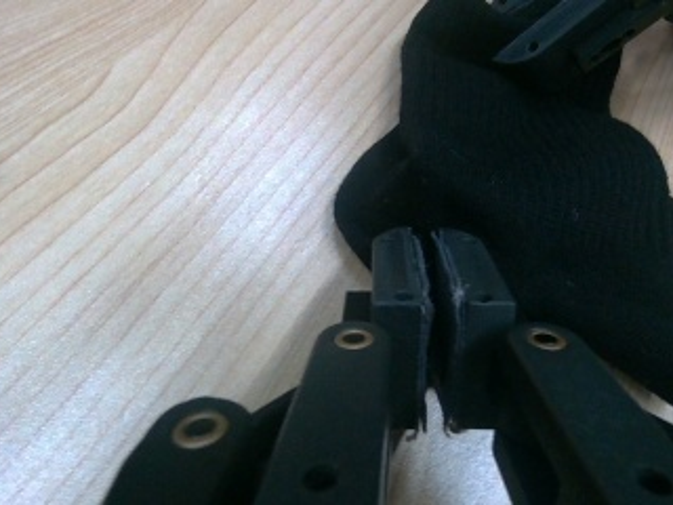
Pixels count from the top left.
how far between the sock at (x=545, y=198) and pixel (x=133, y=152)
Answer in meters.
The distance of the sock at (x=545, y=198) from pixel (x=133, y=152) is about 0.105 meters.
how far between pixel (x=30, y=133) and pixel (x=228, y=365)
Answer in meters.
The distance of pixel (x=30, y=133) from pixel (x=228, y=365) is about 0.083 meters.
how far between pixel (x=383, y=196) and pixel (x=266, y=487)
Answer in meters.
The distance of pixel (x=383, y=196) from pixel (x=266, y=487) is about 0.068 meters.
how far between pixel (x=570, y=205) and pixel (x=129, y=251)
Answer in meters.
The distance of pixel (x=570, y=205) from pixel (x=129, y=251) is about 0.105 meters.
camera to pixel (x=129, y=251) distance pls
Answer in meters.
The z-distance from the camera to pixel (x=129, y=251) is 0.114 meters.
